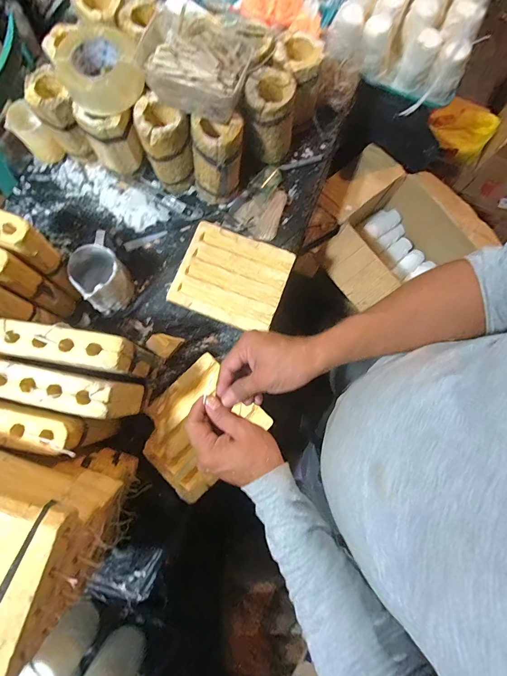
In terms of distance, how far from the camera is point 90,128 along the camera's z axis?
583 mm

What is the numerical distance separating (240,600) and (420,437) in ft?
4.070

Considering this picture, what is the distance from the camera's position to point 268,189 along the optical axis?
0.703 metres

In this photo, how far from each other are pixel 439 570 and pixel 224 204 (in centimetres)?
68.4

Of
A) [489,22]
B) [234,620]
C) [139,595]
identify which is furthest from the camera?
[489,22]

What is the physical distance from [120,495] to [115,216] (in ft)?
1.767

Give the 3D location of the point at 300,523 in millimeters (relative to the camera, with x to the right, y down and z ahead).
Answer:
(48, 192, 344)

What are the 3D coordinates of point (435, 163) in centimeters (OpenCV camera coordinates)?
(66.5, -64.0, 121.9)

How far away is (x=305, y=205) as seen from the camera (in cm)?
72.3

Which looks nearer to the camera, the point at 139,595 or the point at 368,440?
the point at 368,440

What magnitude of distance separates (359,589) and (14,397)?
47.0 cm

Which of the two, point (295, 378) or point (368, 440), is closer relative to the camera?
point (368, 440)

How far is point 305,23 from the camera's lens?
76.0cm

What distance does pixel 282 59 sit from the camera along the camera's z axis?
0.592 metres

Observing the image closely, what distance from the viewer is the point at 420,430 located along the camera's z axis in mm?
264

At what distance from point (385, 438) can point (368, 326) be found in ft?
0.478

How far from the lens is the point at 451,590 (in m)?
0.194

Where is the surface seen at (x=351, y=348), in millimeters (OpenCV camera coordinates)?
(115, 13, 392)

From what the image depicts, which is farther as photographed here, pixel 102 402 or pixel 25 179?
pixel 25 179

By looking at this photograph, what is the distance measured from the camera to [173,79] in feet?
1.652

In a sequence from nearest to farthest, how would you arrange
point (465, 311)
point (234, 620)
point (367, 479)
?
point (367, 479) < point (465, 311) < point (234, 620)

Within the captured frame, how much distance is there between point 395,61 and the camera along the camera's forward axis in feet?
2.664

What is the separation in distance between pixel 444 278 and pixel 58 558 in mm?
503
